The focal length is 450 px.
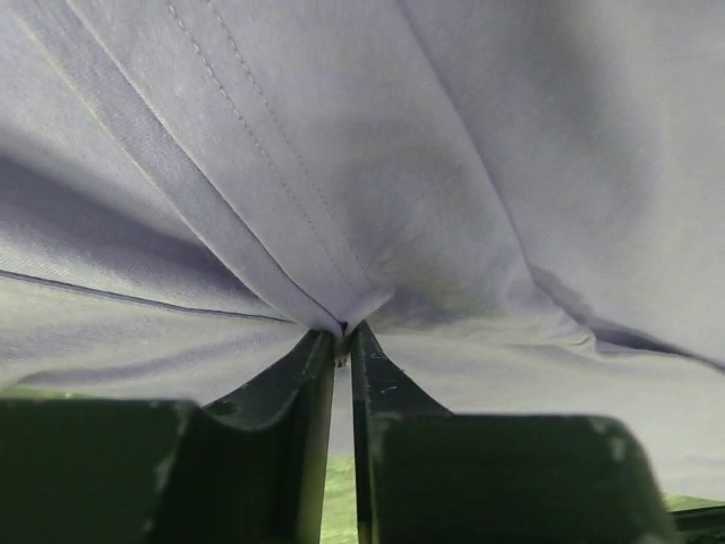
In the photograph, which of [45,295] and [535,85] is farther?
[45,295]

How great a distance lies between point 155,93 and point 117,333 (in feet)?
0.276

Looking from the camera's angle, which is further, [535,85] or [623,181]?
[623,181]

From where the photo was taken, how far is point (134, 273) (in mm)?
127

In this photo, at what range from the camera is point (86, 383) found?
163 mm

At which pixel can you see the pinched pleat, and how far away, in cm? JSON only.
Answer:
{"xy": [338, 322], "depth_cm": 14.9}

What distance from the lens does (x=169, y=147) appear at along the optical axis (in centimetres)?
10.7

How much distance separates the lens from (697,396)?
0.231 metres

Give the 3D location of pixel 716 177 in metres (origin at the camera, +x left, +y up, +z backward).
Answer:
(-0.111, 0.030, -0.137)

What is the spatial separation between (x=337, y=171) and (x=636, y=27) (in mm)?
79

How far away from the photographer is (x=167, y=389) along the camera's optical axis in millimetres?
170

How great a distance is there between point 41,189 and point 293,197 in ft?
0.208

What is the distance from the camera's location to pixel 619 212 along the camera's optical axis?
0.141 meters

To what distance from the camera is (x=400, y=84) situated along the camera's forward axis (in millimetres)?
104

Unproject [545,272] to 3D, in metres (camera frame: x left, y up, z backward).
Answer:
(-0.065, 0.001, -0.155)

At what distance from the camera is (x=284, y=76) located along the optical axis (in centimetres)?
10.0

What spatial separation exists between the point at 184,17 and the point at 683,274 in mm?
183

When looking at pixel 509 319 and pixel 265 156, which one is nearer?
pixel 265 156
